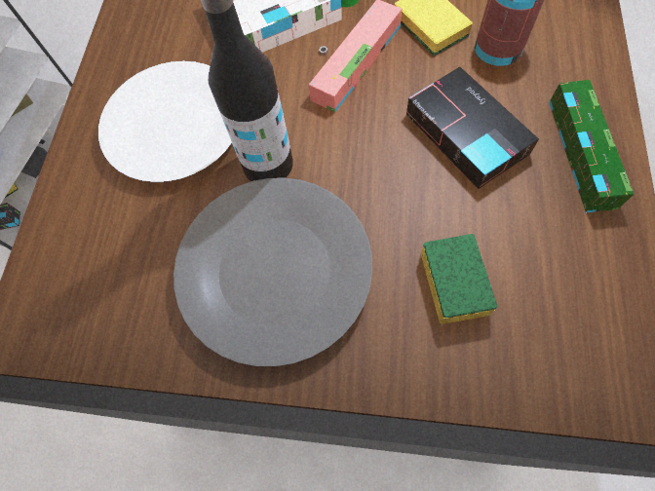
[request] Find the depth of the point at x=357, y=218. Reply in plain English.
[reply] The camera is separated from the point at x=357, y=218 by 65.1 cm.
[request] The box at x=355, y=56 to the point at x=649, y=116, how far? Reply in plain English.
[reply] The vector from the box at x=355, y=56 to the point at x=649, y=116 has a length of 141.3 cm.
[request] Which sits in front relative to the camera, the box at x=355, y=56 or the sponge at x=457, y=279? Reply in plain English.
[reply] The box at x=355, y=56 and the sponge at x=457, y=279 differ in depth, and the closer of them is the sponge.
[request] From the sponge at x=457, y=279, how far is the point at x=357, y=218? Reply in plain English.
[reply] As the crow flies, the sponge at x=457, y=279 to the point at x=357, y=218 is 15.1 cm.
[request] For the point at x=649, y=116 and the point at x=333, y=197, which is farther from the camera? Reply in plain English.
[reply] Between the point at x=649, y=116 and the point at x=333, y=197, the one lying at greater depth is the point at x=649, y=116.
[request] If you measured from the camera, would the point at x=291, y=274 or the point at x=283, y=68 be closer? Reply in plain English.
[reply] Weighing the point at x=291, y=274 against the point at x=283, y=68 for camera distance, the nearer is the point at x=291, y=274.
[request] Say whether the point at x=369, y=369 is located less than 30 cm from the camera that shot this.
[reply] no
